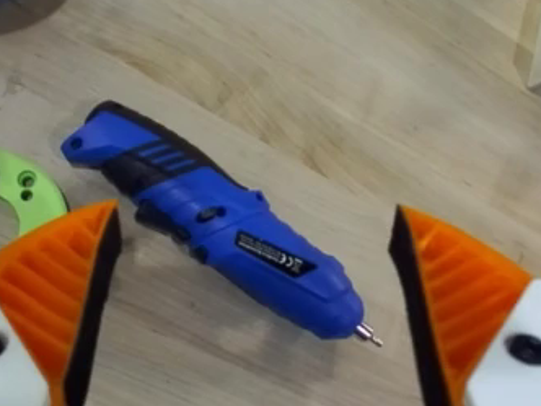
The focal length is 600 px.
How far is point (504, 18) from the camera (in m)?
0.481
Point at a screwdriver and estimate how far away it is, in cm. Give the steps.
Position in the image: (219, 219)
Edges: (207, 263), (258, 191)
Size in the image = √((258 − 207)² + (263 − 191)²) = 88 px
Physical size ≈ 5.1 cm
Depth = focal length × physical size / size in the image = 600 × 5.1 / 88 = 34.8 cm
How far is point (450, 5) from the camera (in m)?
0.468
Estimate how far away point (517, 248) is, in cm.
44.6
